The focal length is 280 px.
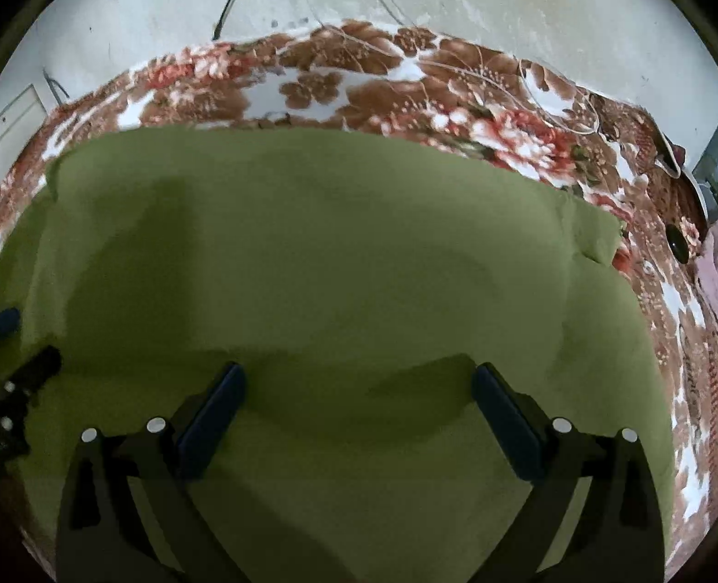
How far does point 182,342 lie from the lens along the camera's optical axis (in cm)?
12.1

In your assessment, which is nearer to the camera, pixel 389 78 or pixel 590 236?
pixel 590 236

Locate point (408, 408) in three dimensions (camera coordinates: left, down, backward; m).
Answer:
(-0.024, 0.058, -0.129)

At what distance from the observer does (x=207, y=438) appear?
3.03 inches

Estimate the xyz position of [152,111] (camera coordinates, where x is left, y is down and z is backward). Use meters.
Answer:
(0.330, -0.285, -0.288)

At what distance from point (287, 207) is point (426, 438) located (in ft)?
0.47

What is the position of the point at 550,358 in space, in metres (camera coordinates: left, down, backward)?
(-0.120, 0.042, -0.144)

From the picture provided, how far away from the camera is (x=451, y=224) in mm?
161

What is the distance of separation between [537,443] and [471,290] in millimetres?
99

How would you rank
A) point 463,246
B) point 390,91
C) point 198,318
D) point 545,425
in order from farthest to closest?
point 390,91
point 463,246
point 198,318
point 545,425

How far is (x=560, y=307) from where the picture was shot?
15.8 cm

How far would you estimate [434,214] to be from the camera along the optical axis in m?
0.16

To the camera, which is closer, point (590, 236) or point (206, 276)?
point (206, 276)

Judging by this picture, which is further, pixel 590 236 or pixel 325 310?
pixel 590 236

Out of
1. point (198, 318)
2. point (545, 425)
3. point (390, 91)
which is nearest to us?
point (545, 425)

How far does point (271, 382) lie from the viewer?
0.413ft

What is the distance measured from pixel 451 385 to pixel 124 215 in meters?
0.23

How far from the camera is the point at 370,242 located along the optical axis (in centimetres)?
15.0

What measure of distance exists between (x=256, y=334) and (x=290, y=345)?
0.02 m

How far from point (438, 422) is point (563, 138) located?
1.452 feet

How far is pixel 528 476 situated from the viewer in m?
0.06

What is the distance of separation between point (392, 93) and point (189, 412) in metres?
0.38

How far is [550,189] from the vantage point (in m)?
0.19
